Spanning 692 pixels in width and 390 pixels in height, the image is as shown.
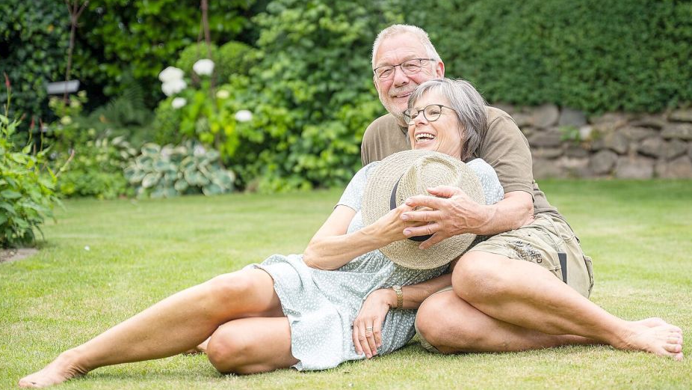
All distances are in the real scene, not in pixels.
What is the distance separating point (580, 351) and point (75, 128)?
8.13 metres

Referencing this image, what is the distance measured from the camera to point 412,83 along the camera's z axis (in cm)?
351

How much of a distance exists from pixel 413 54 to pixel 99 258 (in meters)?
2.60

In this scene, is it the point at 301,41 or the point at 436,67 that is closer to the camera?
the point at 436,67

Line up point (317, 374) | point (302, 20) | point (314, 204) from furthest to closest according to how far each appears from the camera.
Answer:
point (302, 20) > point (314, 204) > point (317, 374)

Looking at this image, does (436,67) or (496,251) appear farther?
(436,67)

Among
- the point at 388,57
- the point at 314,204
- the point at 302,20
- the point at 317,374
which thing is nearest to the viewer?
the point at 317,374

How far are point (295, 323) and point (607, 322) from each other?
42.4 inches

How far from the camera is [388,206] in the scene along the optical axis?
284 cm

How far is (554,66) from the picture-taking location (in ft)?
32.0

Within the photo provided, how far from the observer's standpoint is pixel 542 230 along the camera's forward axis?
3038 millimetres

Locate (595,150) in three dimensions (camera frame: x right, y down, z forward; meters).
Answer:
(3.08, -0.54, 9.99)

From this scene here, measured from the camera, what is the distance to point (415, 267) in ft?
9.30

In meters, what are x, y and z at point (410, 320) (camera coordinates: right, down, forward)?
(0.24, 0.46, 3.02)

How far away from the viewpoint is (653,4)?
914 cm

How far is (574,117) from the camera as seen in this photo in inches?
391

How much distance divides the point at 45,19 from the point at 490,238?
8.31 metres

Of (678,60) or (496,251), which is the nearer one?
(496,251)

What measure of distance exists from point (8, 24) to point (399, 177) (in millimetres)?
8144

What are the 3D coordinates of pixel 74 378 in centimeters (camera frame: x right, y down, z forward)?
(-88, 60, 265)

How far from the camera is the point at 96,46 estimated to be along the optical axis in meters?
11.1

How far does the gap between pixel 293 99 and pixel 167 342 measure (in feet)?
24.4

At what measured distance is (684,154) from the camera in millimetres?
9619
